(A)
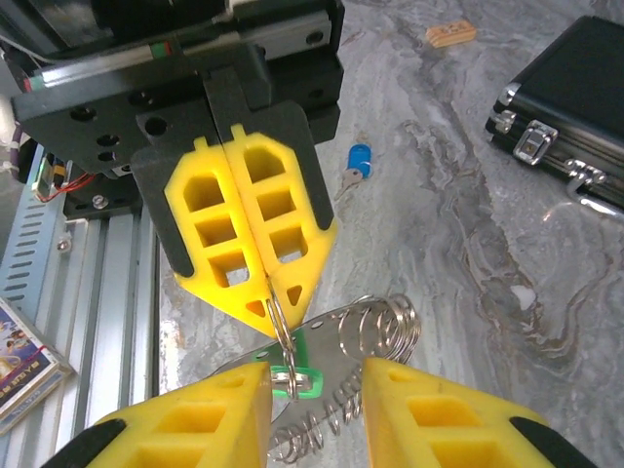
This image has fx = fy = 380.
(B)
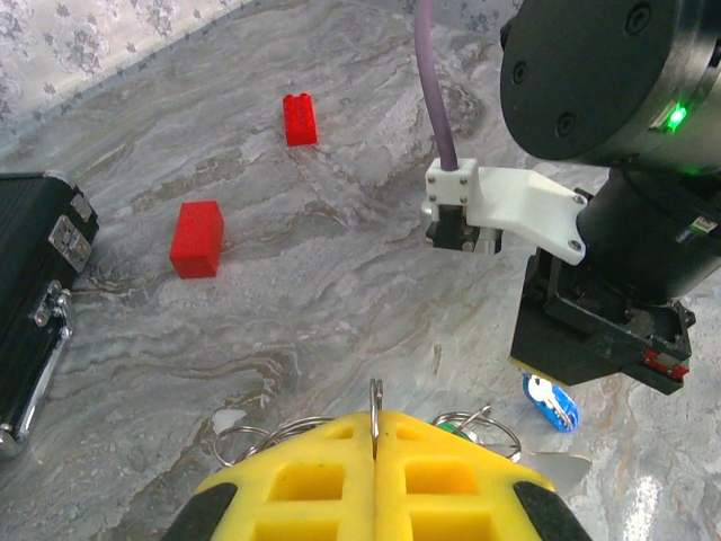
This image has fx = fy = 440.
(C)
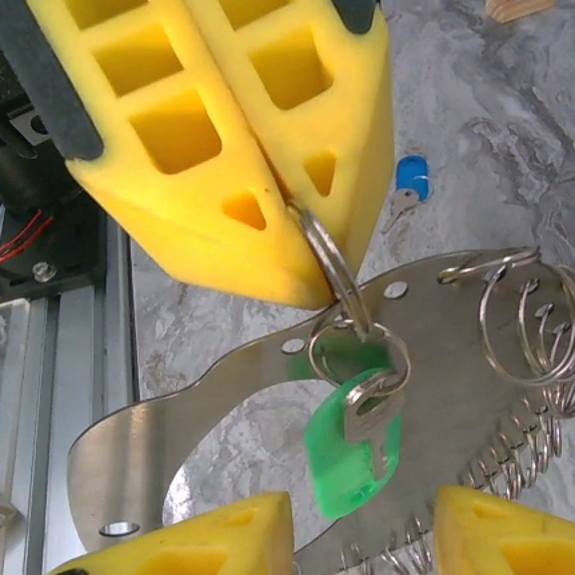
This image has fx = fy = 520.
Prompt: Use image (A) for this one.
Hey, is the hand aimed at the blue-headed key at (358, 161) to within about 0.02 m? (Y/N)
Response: N

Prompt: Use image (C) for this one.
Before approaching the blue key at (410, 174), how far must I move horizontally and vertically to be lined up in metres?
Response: 0.037 m right, 0.006 m up

